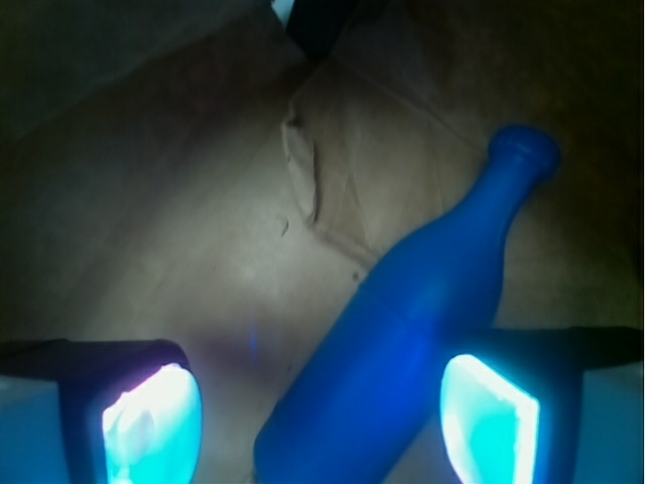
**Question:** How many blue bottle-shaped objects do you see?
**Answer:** I see one blue bottle-shaped object.

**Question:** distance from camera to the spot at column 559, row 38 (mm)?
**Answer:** 79 mm

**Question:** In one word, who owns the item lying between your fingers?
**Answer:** Unknown

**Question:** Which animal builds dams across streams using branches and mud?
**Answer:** Beavers build dams across streams using branches and mud.

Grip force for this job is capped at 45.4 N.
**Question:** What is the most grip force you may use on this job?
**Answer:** I may use at most 45.4 N of grip force.

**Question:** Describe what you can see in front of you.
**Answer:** A blue object shaped like a bottle lies diagonally on a dull, brownish surface that has some creases or torn-looking marks. Two gripper fingers with bright cyan, glowing tips show at the lower left and lower right. The scene is dim, and part of a dark object is visible at the top.

